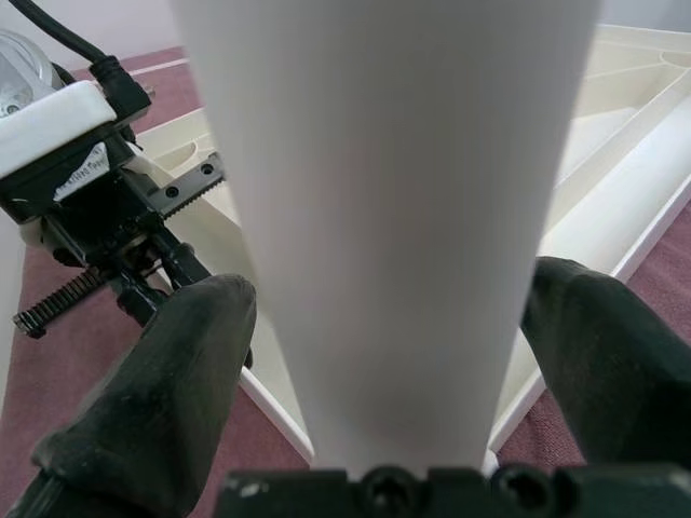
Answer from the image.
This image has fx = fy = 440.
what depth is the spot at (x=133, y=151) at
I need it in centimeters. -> Somewhere near 16 centimeters.
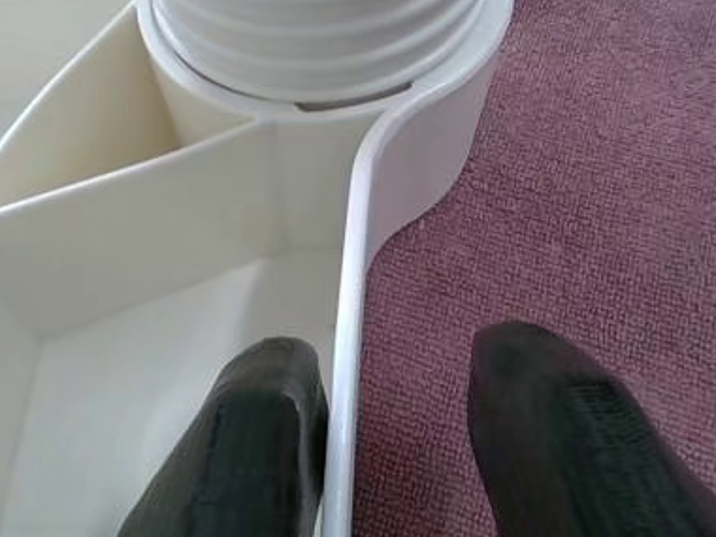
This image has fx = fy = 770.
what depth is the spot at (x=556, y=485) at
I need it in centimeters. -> Somewhere near 7 centimeters.
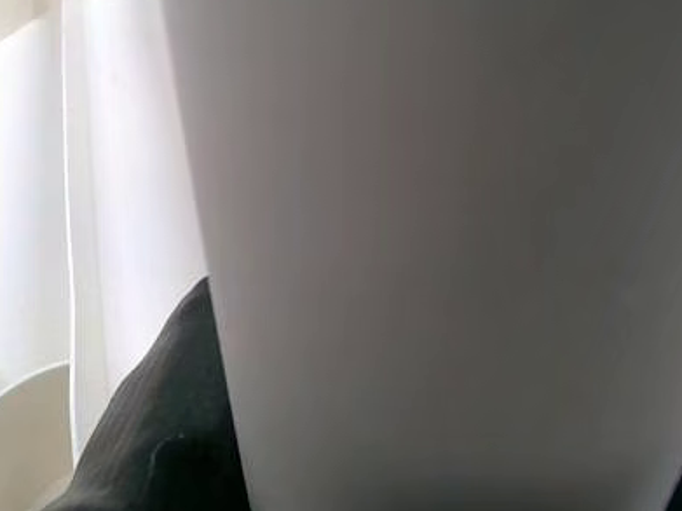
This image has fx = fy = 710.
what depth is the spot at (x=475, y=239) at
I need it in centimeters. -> Somewhere near 6 centimeters.
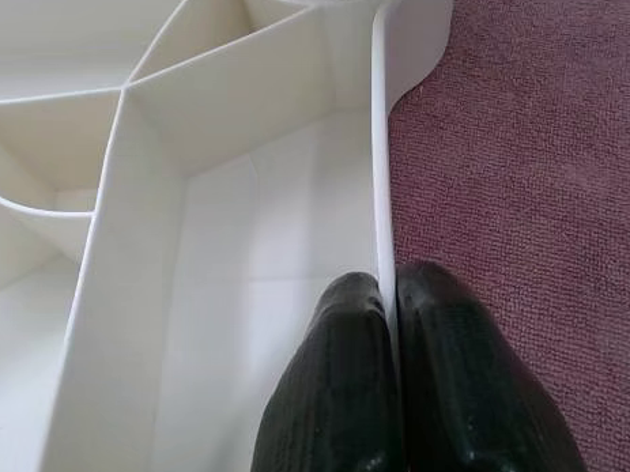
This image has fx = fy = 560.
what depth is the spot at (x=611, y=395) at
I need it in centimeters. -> Somewhere near 9 centimeters.
